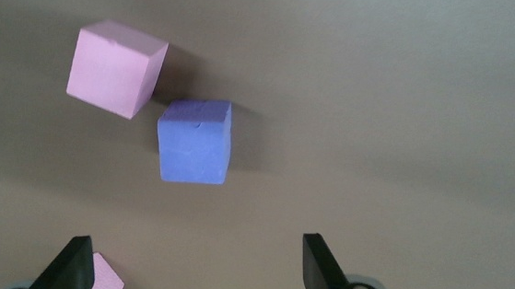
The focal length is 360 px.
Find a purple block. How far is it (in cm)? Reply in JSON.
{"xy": [194, 141], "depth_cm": 30.5}
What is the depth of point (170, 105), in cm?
34.4
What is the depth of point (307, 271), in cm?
14.3
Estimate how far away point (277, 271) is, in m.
0.422
